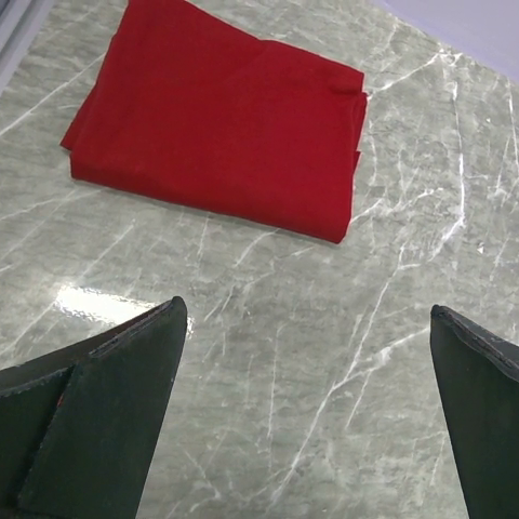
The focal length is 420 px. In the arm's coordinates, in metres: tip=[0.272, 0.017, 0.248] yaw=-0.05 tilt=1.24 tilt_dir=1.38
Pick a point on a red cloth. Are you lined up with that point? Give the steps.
Red cloth: at (209, 116)
Going straight down, the gripper lands at: (209, 365)
Gap right in the image ≈ -0.028 m
Gap up in the image ≈ 0.220 m
Image right, in the arm's axes = (cos(yaw), sin(yaw)) = (cos(-0.05), sin(-0.05)) = (0.999, -0.050)
Image up, in the arm's axes = (-sin(yaw), cos(yaw)) = (0.050, 0.999)
Move = gap right · image right + gap up · image up = -0.028 · (0.999, -0.050) + 0.220 · (0.050, 0.999) = (-0.017, 0.221) m
Goal = tip + move = (0.272, 0.017) + (-0.017, 0.221) = (0.255, 0.238) m
Distance to move = √((-0.017)² + 0.221²) = 0.222 m
Lined up (within 0.02 m)? 0.222 ≥ 0.02, so no
